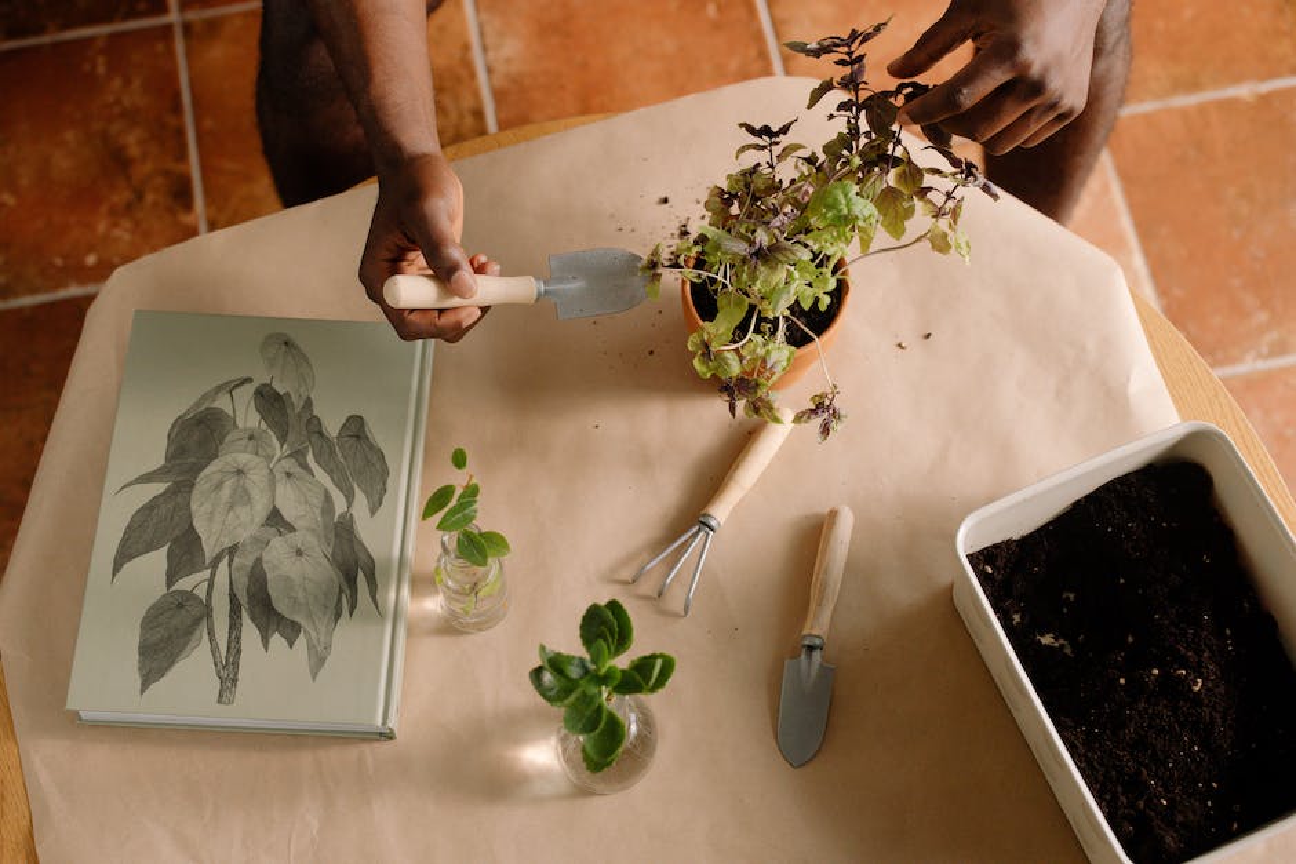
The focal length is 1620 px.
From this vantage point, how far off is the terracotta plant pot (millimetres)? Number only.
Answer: 1144
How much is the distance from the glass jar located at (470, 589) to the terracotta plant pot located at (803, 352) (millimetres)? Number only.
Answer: 286
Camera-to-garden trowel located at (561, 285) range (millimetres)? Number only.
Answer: 1174
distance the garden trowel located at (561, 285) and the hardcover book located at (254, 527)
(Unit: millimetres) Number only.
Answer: 281
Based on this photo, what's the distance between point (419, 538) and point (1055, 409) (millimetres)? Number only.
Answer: 482
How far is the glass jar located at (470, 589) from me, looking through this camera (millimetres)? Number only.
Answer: 1130
